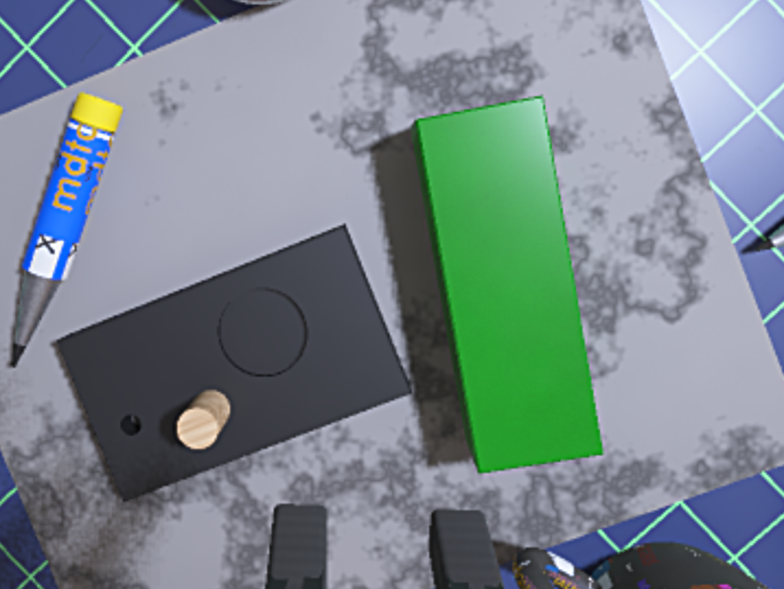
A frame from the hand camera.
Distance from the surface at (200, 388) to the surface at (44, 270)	0.072 metres
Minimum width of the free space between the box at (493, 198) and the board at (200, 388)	0.017 metres
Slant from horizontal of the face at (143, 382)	0 degrees
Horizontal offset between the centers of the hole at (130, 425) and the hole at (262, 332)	0.062 metres
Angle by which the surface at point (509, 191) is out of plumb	90 degrees
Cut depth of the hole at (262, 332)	0.003 metres
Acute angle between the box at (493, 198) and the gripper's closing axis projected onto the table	78 degrees
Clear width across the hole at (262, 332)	0.033 metres
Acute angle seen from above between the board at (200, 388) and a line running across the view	21 degrees
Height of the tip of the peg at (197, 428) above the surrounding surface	0.023 metres
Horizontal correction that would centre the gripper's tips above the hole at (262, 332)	0.041 metres
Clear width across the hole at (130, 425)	0.008 metres
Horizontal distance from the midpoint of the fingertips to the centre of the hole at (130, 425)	0.098 metres
